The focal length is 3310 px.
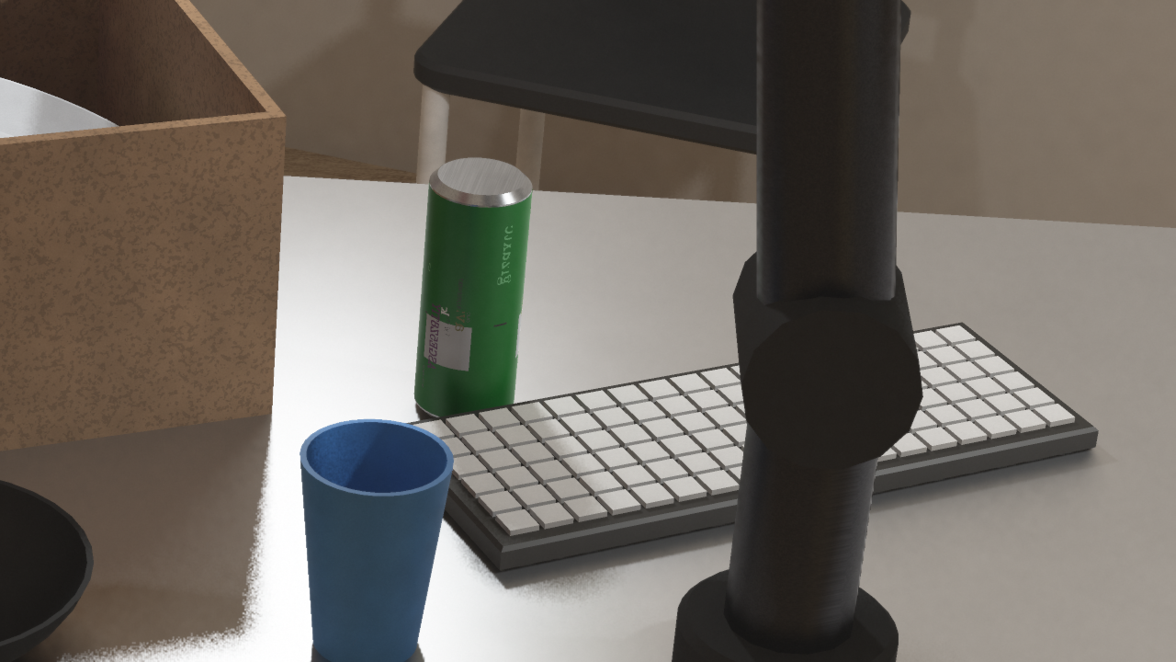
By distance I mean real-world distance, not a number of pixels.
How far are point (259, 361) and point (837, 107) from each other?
17.50 inches

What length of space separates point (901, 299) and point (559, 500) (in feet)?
0.851

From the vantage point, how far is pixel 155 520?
5.325ft

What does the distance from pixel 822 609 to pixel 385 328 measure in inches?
16.34

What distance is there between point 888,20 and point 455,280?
1.272 ft

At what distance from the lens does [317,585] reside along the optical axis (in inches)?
59.46

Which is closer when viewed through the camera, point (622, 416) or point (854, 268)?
point (854, 268)

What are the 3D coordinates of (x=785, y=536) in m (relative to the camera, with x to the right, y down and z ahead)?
(0.088, 0.092, 1.475)

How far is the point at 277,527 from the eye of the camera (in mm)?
1628

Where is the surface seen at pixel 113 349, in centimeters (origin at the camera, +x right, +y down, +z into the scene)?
(-24.0, 1.0, 167.0)

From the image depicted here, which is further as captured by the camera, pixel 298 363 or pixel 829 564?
pixel 298 363

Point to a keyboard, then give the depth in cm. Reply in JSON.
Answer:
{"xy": [694, 447], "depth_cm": 170.0}

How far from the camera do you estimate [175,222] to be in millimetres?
1651

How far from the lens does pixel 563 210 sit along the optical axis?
1.977 metres

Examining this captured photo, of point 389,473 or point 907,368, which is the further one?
point 389,473

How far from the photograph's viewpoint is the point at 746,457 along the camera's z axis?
148.2cm

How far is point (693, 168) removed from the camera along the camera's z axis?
401.7cm

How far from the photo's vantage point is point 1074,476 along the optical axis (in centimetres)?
174.2
